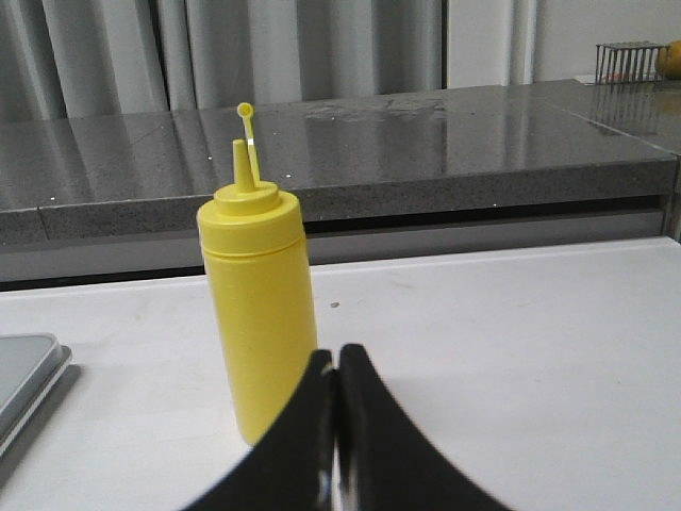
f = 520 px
fingertips to the tall yellow plastic squeeze bottle along approach axis (cm):
17.4
L/R of the tall yellow plastic squeeze bottle w.r.t. gripper:
left
